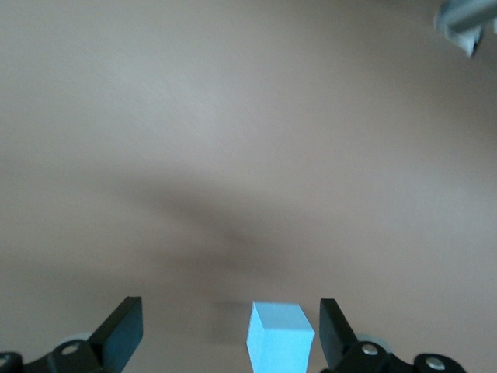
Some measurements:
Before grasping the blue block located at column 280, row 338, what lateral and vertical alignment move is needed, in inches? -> 1.4 inches to the right and 2.7 inches down.
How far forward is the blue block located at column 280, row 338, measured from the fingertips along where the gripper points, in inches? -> 3.2 inches.
